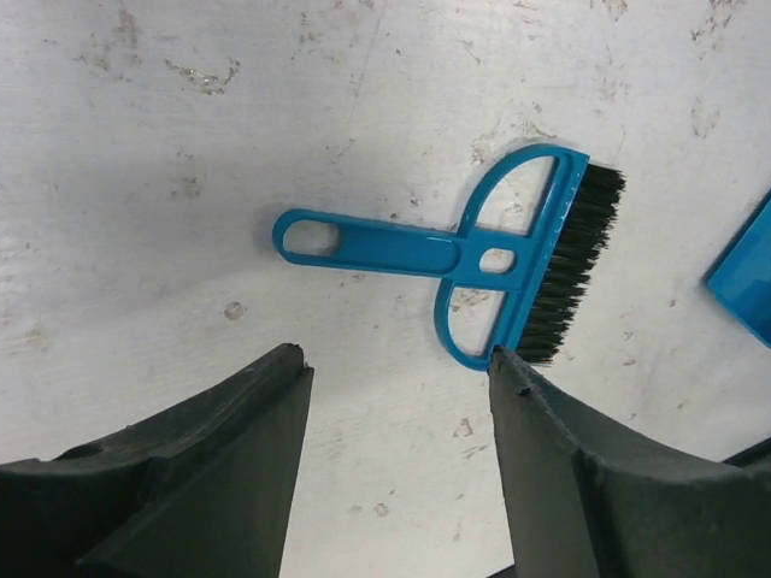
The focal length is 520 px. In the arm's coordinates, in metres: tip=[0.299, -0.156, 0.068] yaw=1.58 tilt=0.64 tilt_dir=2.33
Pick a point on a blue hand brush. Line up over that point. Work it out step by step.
Blue hand brush: pixel (386, 247)
Spot straight below the gripper: (326, 277)
Error right in the picture: about 0.024 m
Error up in the picture: about 0.008 m
Picture right, in the arm's axes = (cos(yaw), sin(yaw)) = (cos(1.58), sin(1.58)) = (-0.009, 1.000)
Picture up, in the arm's axes = (-sin(yaw), cos(yaw)) = (-1.000, -0.009)
Move = error right * picture right + error up * picture up = 0.024 * (-0.009, 1.000) + 0.008 * (-1.000, -0.009) = (-0.008, 0.024) m
Goal = tip + move = (0.299, -0.156) + (-0.008, 0.024) = (0.291, -0.132) m
Length of the move = sqrt((-0.008)^2 + 0.024^2) = 0.025 m
Lined up to begin with (within 0.02 m)? 0.025 >= 0.02, so no
